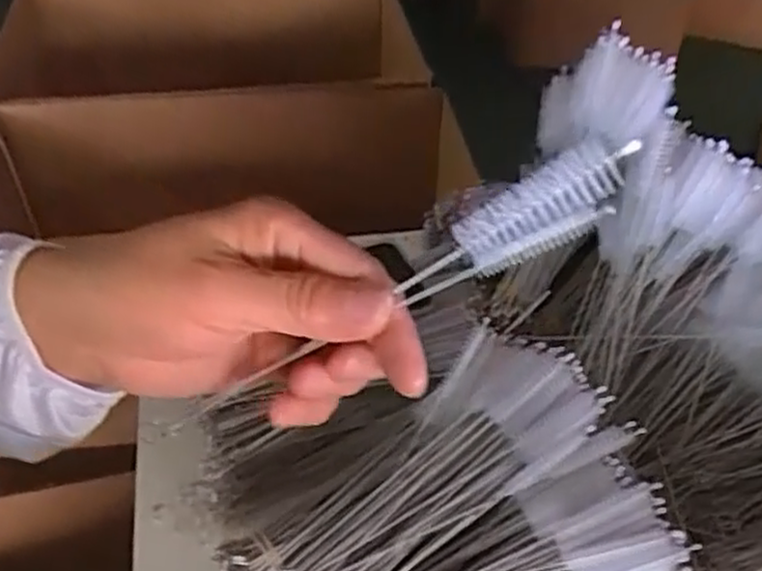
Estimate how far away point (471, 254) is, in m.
0.241
